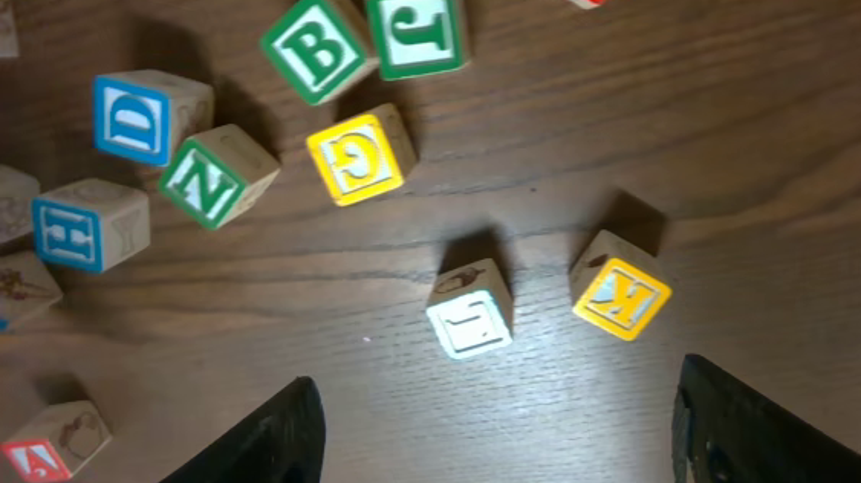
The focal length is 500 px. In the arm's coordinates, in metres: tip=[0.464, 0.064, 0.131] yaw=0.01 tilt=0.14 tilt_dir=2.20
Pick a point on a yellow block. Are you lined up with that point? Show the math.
Yellow block: pixel (623, 298)
Spot straight below the gripper: (510, 207)
Gap right in the picture ~ 0.048 m
Gap up in the picture ~ -0.029 m
Picture right, in the arm's axes = (cos(yaw), sin(yaw)) = (cos(0.01), sin(0.01)) = (1.000, 0.010)
Picture up, in the arm's axes = (-sin(yaw), cos(yaw)) = (-0.010, 1.000)
Move = gap right * picture right + gap up * picture up = 0.048 * (1.000, 0.010) + (-0.029) * (-0.010, 1.000) = (0.048, -0.029) m
Goal = tip + move = (0.464, 0.064) + (0.048, -0.029) = (0.512, 0.035) m
Distance to move = sqrt(0.048**2 + (-0.029)**2) = 0.056 m
Lined up (within 0.02 m)? 0.056 >= 0.02, so no
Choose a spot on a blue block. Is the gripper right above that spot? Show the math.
Blue block: pixel (133, 121)
Spot straight below the gripper: (510, 207)
Gap right in the picture ~ -0.148 m
Gap up in the picture ~ 0.041 m
Picture right, in the arm's axes = (cos(yaw), sin(yaw)) = (cos(0.01), sin(0.01)) = (1.000, 0.010)
Picture up, in the arm's axes = (-sin(yaw), cos(yaw)) = (-0.010, 1.000)
Move = gap right * picture right + gap up * picture up = -0.148 * (1.000, 0.010) + 0.041 * (-0.010, 1.000) = (-0.148, 0.040) m
Goal = tip + move = (0.464, 0.064) + (-0.148, 0.040) = (0.316, 0.104) m
Distance to move = sqrt((-0.148)**2 + 0.040**2) = 0.153 m
Lined up (within 0.02 m)? 0.153 >= 0.02, so no
